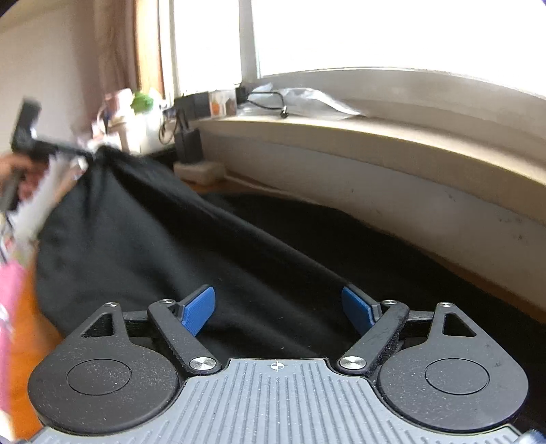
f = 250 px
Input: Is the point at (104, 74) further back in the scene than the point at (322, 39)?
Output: yes
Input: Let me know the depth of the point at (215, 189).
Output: 16.1 in
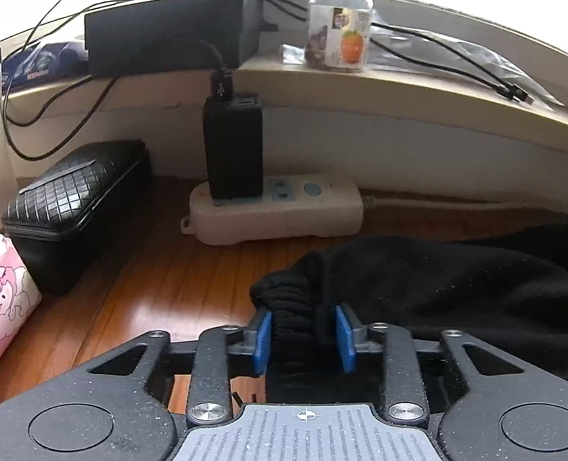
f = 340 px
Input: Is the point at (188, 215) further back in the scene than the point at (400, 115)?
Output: yes
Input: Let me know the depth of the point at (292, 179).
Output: 10.4 in
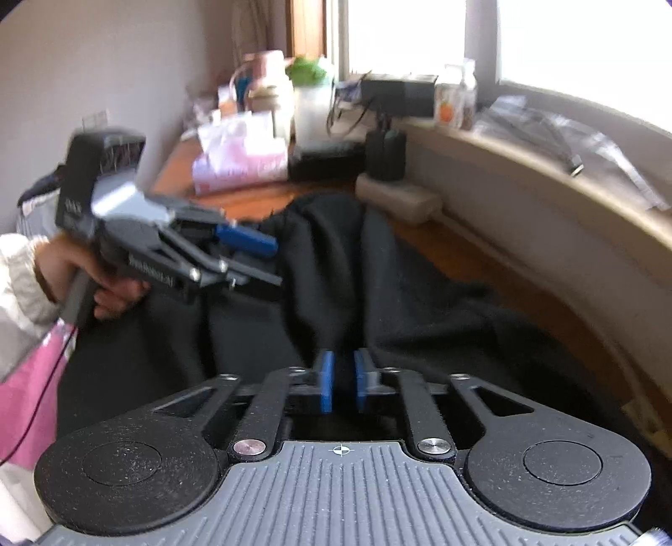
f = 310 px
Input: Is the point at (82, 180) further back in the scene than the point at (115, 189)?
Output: no
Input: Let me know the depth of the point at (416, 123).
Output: 12.7 in
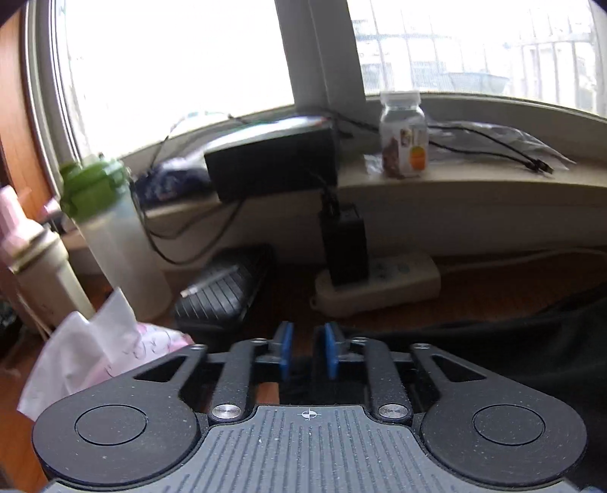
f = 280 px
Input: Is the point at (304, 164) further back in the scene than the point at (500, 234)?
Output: no
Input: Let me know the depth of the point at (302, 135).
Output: 9.0 in
